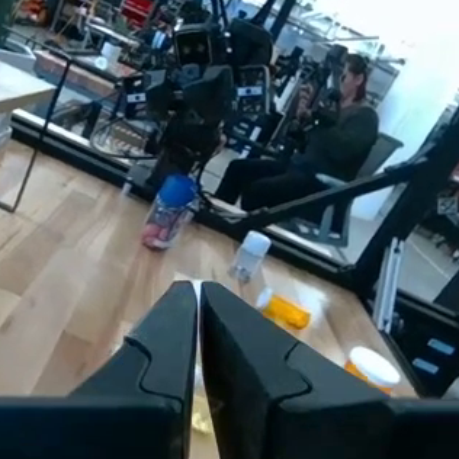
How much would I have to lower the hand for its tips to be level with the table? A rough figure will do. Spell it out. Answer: nineteen centimetres
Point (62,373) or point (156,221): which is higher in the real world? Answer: point (156,221)
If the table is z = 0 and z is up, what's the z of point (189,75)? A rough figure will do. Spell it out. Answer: twenty centimetres
